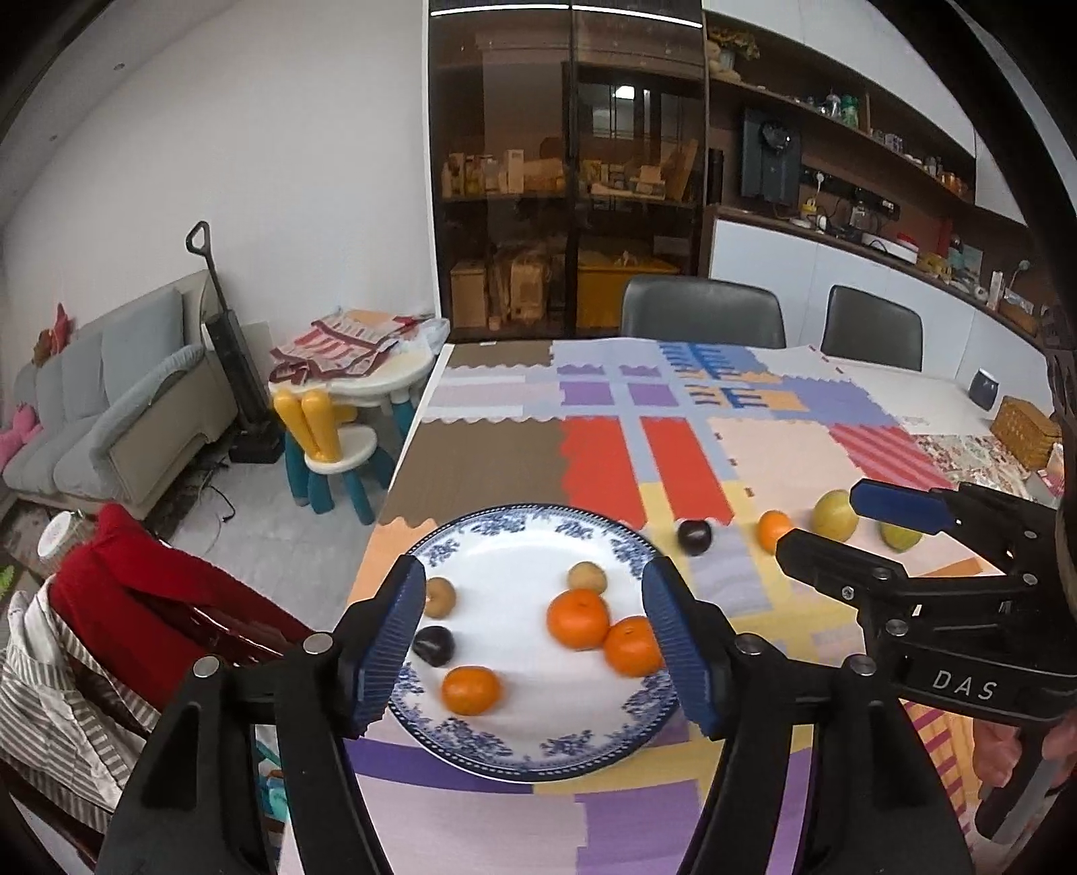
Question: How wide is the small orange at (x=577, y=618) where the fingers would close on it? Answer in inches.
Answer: Probably around 1.5 inches.

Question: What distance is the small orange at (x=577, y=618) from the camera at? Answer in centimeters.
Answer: About 23.5 centimeters.

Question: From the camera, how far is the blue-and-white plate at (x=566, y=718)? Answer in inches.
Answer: Somewhere near 8.2 inches.

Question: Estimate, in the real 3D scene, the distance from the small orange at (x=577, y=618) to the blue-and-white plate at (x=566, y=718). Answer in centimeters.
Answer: Close to 6.3 centimeters.

